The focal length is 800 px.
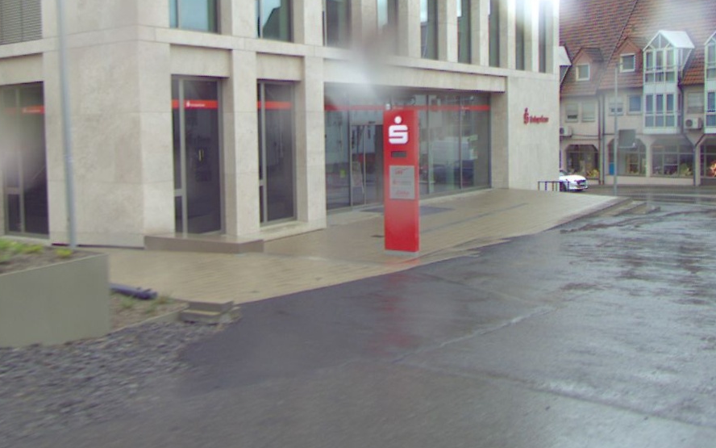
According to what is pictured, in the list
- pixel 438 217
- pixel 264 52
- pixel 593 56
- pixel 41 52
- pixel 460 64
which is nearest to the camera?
pixel 41 52

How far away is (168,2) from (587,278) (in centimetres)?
862

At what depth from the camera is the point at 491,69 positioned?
28.7 m

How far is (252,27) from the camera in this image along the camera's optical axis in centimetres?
1669

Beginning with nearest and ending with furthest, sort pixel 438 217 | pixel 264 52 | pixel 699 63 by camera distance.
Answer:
1. pixel 264 52
2. pixel 438 217
3. pixel 699 63

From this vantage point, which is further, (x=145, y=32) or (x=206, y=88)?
(x=206, y=88)

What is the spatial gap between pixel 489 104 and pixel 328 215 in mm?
11153

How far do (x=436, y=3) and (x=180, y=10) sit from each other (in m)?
12.4

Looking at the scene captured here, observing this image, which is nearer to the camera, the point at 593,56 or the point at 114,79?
the point at 114,79

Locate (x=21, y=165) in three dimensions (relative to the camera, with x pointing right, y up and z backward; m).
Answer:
(-7.17, 1.16, -16.19)

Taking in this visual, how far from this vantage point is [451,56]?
25.7m

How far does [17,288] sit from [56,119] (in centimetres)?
1031

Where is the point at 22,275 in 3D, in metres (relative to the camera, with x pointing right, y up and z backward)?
(-2.49, -0.39, -5.67)

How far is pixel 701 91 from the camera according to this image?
56082 mm

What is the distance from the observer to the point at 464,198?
26055 millimetres

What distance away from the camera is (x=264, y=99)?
17.7 meters

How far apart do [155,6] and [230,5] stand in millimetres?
2400

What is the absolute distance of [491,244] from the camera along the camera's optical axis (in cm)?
1491

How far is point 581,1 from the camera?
67.6 m

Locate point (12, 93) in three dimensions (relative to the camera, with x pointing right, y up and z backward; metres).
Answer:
(-7.34, 2.65, -16.03)

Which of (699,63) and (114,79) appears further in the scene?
(699,63)

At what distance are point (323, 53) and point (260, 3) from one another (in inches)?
92.9

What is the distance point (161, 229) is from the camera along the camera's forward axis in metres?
14.5
